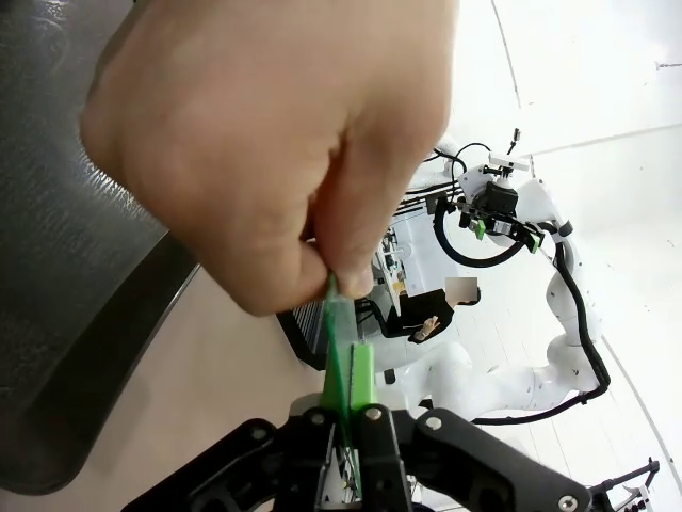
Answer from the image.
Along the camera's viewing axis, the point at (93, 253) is 0.232 m out.
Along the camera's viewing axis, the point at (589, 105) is 3.451 m out.
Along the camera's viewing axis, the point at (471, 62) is 3.406 m out.
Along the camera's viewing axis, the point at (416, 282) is 2.659 m out.
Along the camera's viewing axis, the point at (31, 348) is 0.164 m out.
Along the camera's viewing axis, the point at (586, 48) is 3.120 m out.
